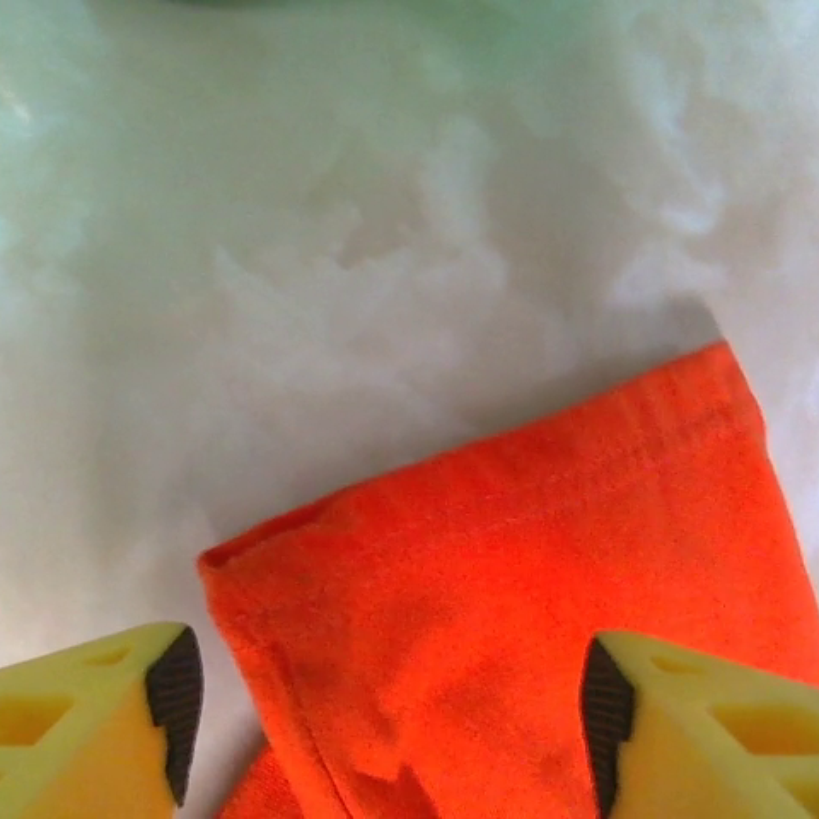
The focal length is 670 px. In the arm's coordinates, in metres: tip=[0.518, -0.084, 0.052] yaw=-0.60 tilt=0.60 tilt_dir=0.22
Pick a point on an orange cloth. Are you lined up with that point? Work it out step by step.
Orange cloth: pixel (410, 618)
Where the gripper would land, going straight down: (323, 603)
Error right in the picture ≈ 0.017 m
Error up in the picture ≈ -0.005 m
Picture right, in the arm's axes = (cos(yaw), sin(yaw)) = (cos(-0.60), sin(-0.60)) = (0.825, -0.565)
Picture up, in the arm's axes = (-sin(yaw), cos(yaw)) = (0.565, 0.825)
Move = error right × picture right + error up × picture up = 0.017 × (0.825, -0.565) + (-0.005) × (0.565, 0.825) = (0.011, -0.014) m
New position = tip + move = (0.518, -0.084) + (0.011, -0.014) = (0.529, -0.098) m
Distance to move = √(0.011² + (-0.014)²) = 0.018 m
Lined up (within 0.02 m)? 0.018 < 0.02, so yes
